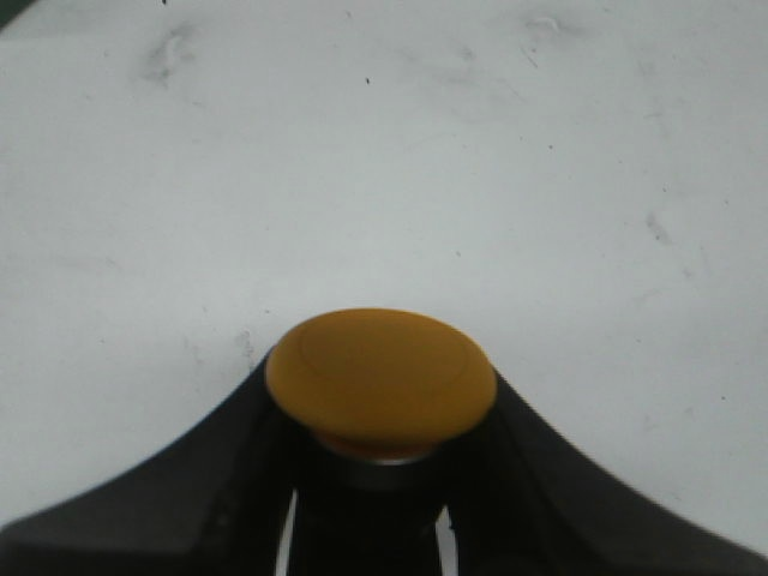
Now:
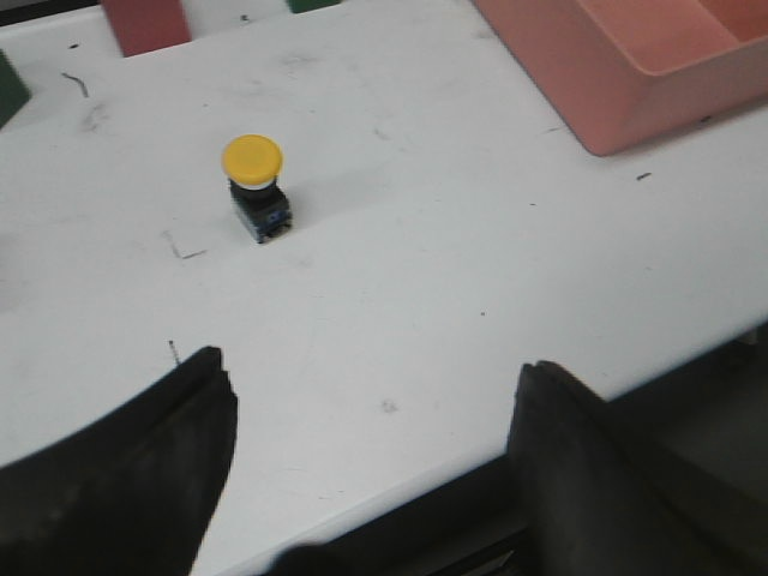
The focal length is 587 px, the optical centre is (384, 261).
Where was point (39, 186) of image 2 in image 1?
[45, 176]
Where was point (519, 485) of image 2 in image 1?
on the gripper
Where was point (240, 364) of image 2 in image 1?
out of view
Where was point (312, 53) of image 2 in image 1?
[580, 17]
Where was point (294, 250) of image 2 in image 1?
hidden
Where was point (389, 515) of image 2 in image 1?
out of view
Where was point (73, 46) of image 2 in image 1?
out of view
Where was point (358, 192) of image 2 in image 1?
[592, 343]
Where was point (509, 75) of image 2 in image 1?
out of view
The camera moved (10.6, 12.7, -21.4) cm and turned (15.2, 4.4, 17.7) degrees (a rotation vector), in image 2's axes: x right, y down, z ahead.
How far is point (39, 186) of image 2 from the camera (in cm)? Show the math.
Same point in image 1: (45, 176)
Lens distortion: small
Without the rotation = (45, 176) rotated by (-15.2, -4.4, -17.7) degrees = (-12, 453)
Shift in y = 453 - 186 = 267 px
Pixels from centre = 453 - 261 = 192 px
Depth = (focal length * move down - pixels from centre * move ahead) / shift = (587 * 12.7 - 192 * (-21.4)) / 267 = (7454.9 - (-4108.8)) / 267 = 11563.7 / 267 = 43.3 cm
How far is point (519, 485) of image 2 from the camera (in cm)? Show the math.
Same point in image 1: it moves with the camera, so can't triangulate
Depth by eye: about 11.2 cm
